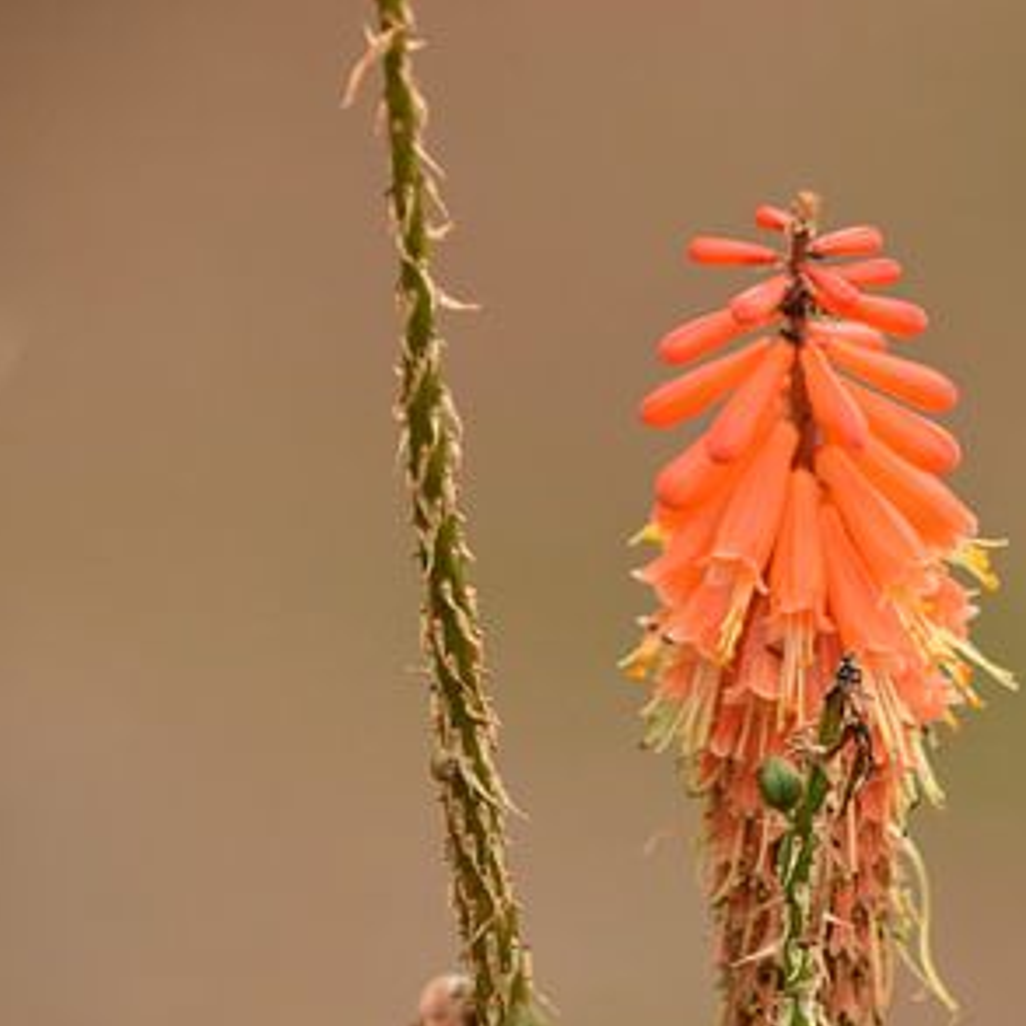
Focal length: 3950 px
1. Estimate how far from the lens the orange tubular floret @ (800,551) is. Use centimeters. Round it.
It's 69 cm away.
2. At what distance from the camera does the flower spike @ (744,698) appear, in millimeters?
The flower spike @ (744,698) sits about 694 mm away.
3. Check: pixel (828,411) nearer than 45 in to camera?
Yes
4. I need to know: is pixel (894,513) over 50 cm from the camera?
Yes
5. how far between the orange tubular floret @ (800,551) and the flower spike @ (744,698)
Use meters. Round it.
approx 0.03 m
